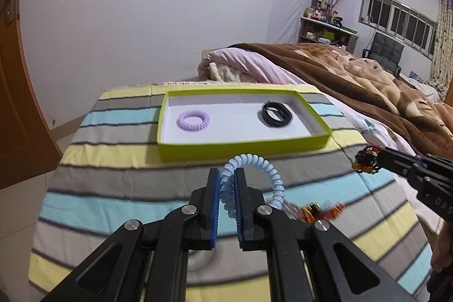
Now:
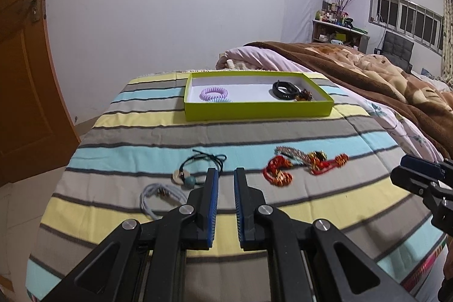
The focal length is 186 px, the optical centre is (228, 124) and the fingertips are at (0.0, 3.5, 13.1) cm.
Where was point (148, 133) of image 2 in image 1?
[119, 179]
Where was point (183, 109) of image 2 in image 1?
[157, 143]
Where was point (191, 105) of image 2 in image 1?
[166, 147]
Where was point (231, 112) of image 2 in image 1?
[214, 153]
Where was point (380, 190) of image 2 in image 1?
[373, 239]
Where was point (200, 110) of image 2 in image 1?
[177, 152]
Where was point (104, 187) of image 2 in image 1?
[80, 248]
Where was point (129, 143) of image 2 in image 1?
[98, 192]
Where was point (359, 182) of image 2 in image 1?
[353, 234]
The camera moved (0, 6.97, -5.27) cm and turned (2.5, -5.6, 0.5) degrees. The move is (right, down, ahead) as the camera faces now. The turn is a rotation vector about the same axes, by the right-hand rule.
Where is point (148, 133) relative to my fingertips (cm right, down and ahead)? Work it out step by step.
Same point in image 1: (119, 179)
Lens distortion: too large to triangulate
Depth ≈ 27.6 cm
Right of the camera ≈ -12.6 cm
Down from the camera ≈ 1.4 cm
From the fingertips = (right, down, depth) − fingertips = (-12.6, 1.4, 27.6) − (0.0, 3.5, 13.1) = (-12.6, -2.1, 14.5) cm
Would the fingertips close on that exact spot? no
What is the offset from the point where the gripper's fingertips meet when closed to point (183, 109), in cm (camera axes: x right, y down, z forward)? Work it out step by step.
Same point in image 1: (157, 143)
Lens distortion: small
Corrected for the turn = (157, 143) rotated by (-2.5, 5.6, -0.5) degrees = (177, 151)
Parallax in y = 151 − 109 = 42 px
Pixels from centre = 151 − 124 = 27 px
Depth = (focal length × move down − pixels from centre × move ahead) / parallax = (186 × 6.97 − 27 × (-5.27)) / 42 = (1296.42 − (-142.29)) / 42 = 1438.71 / 42 = 34.3 cm
Right of the camera ≈ -8.4 cm
Down from the camera ≈ -3.0 cm
From the fingertips = (right, down, depth) − fingertips = (-8.4, -3.0, 34.3) − (0.0, 3.5, 13.1) = (-8.4, -6.5, 21.2) cm
Would the fingertips close on that exact spot? no
